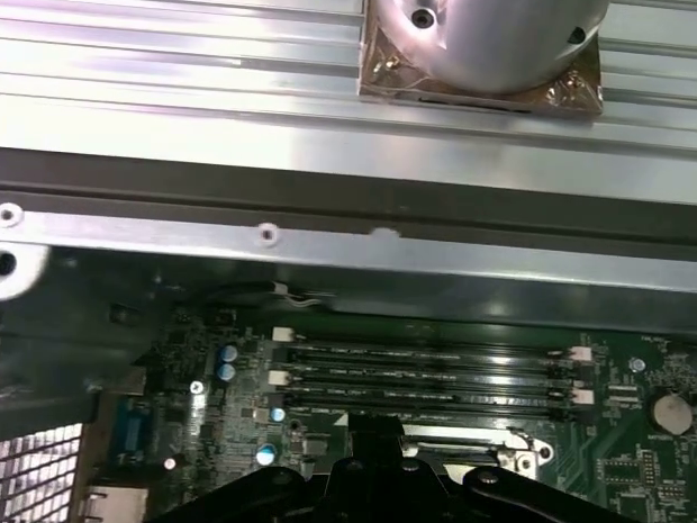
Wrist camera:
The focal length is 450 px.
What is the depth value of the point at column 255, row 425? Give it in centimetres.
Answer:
Approximately 22.2 centimetres.
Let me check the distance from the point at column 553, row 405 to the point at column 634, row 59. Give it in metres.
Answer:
It comes to 0.243 metres.
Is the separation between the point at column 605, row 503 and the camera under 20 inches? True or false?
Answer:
True.
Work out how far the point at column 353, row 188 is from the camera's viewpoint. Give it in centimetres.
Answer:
9.0 centimetres.
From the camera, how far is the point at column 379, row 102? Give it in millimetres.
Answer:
It's about 289 millimetres away.
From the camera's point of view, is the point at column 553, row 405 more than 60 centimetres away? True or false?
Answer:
False.
